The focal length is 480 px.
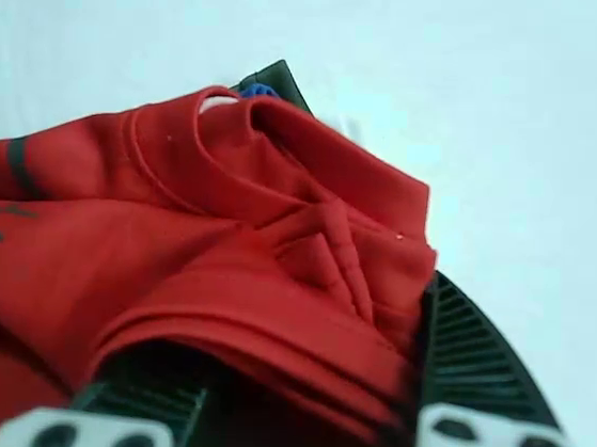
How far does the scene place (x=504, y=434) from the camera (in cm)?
7.7

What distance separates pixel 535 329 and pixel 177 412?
0.491 feet

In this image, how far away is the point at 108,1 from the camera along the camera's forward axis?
0.203 meters

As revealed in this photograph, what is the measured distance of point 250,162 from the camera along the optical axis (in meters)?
0.127

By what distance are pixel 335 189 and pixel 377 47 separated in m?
0.112

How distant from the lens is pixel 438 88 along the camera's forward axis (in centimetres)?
21.0

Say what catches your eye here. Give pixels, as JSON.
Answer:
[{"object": "red shirt", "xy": [214, 225]}]

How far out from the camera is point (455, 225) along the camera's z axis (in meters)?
0.193

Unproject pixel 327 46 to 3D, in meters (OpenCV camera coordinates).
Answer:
(0.013, -0.078, 0.209)

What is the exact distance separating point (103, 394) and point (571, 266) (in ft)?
0.589

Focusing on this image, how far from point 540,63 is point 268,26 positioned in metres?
0.125

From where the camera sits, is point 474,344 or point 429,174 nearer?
point 474,344

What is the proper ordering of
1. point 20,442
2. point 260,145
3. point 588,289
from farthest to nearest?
point 588,289, point 260,145, point 20,442

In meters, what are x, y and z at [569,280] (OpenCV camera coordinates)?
(0.107, 0.022, 0.191)

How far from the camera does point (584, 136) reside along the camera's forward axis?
8.32 inches

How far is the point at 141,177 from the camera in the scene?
5.06 inches

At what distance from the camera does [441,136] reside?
20.3cm

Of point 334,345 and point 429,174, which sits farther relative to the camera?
point 429,174
